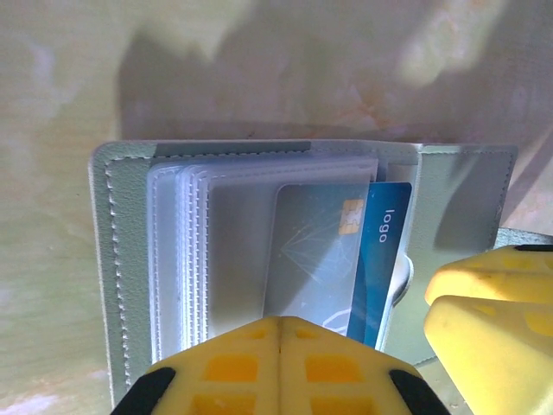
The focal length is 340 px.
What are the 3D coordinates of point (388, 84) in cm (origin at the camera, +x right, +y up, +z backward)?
(3.7, 4.1, -11.2)

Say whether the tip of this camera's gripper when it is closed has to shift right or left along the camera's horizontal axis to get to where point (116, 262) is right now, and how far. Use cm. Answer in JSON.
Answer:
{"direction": "left", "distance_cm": 3.8}

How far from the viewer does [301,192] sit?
3.54 inches

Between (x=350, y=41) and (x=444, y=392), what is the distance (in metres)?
0.210

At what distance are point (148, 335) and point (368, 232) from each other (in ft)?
0.231

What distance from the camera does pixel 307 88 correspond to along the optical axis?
0.319 ft

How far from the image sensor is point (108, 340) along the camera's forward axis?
0.082m

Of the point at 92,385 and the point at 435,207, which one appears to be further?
the point at 435,207

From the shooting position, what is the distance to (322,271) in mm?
103

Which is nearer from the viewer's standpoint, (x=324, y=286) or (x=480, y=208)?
(x=324, y=286)

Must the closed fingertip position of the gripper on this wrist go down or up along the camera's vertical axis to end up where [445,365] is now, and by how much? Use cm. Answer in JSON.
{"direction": "down", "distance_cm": 1.8}

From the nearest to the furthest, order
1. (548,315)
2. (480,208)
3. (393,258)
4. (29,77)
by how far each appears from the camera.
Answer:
1. (29,77)
2. (548,315)
3. (393,258)
4. (480,208)

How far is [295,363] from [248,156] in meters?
0.049

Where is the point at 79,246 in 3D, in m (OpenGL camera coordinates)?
(-0.047, -0.009, -0.080)

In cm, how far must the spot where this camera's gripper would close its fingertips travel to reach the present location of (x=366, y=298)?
3.8

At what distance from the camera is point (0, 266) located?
7.3cm

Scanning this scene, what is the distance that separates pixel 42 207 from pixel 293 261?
62mm

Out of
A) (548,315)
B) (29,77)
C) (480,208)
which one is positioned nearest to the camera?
(29,77)

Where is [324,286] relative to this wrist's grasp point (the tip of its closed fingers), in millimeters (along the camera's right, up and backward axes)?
(14, 5, -10)

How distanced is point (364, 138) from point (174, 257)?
72mm

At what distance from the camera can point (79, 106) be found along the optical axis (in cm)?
7.2

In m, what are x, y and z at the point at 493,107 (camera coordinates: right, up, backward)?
(0.093, 0.043, -0.144)

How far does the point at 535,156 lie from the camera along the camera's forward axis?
0.174 m

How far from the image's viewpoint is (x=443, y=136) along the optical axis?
0.437 feet

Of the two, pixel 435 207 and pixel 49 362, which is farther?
pixel 435 207

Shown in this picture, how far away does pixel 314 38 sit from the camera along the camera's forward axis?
94 mm

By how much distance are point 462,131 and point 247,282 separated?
0.110 meters
